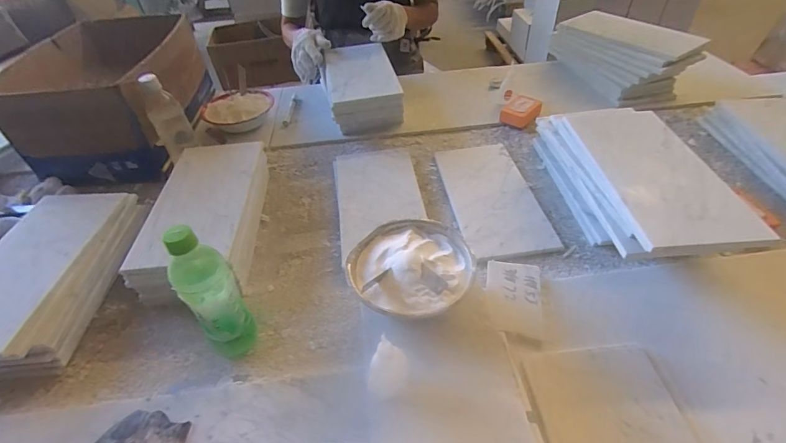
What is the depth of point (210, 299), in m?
0.454
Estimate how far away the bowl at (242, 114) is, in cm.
95.1
